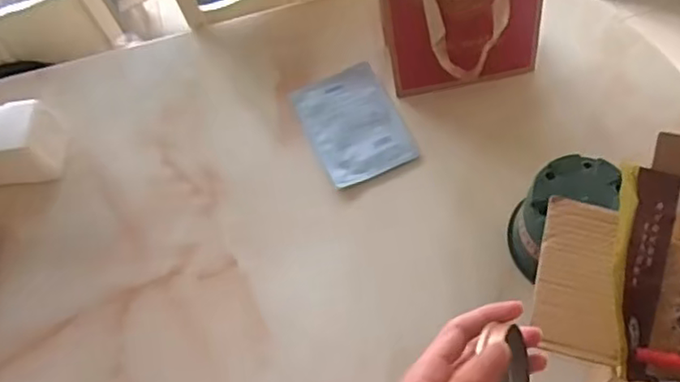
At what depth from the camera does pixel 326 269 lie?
75.1 centimetres

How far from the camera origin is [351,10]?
0.99 metres

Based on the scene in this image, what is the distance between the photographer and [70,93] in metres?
0.95

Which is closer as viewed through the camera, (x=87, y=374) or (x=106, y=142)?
(x=87, y=374)

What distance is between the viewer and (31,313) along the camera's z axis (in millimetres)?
797

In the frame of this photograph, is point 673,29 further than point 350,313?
Yes

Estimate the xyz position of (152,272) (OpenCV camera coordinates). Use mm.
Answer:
(-215, 97, 799)

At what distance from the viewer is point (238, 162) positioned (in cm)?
84.9

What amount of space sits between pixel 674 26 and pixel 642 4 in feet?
0.43

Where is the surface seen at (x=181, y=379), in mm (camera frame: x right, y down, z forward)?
(-166, 203, 721)

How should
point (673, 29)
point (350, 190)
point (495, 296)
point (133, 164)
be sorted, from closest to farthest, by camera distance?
point (495, 296) → point (350, 190) → point (133, 164) → point (673, 29)

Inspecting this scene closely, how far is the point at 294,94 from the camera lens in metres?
0.89

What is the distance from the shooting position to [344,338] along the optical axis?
2.316 feet

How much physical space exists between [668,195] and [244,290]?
47.6 cm

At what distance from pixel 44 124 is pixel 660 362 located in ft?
2.54

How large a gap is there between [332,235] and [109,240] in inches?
10.70

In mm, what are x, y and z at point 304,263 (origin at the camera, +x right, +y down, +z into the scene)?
(-38, 85, 762)

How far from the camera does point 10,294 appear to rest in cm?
82.0

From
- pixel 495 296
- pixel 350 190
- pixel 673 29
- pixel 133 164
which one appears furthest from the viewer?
pixel 673 29

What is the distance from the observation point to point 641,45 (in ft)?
2.78

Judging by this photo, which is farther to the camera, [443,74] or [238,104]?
[238,104]

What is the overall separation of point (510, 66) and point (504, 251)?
26.7cm

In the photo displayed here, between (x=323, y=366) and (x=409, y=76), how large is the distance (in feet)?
1.21
